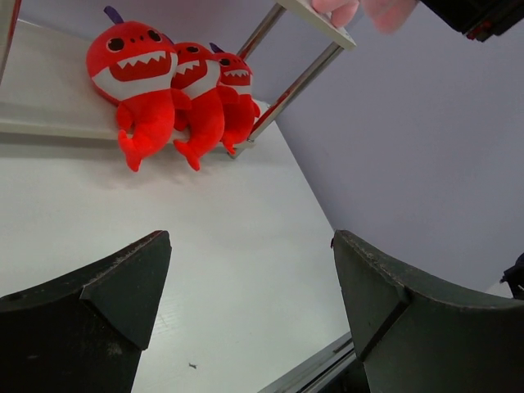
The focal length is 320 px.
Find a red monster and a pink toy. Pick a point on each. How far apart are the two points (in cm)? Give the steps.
Red monster: at (197, 77), depth ≈ 52.5 cm
Pink toy: at (342, 11), depth ≈ 47.9 cm
Gap across the image ≈ 24.2 cm
Depth gap = 52.5 - 47.9 = 4.6 cm
Straight-line distance = √(gap across the image² + depth gap²) = √(24.2² + 4.6²) = 24.6 cm
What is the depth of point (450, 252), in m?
0.732
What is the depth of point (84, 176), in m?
0.464
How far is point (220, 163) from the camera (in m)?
0.698
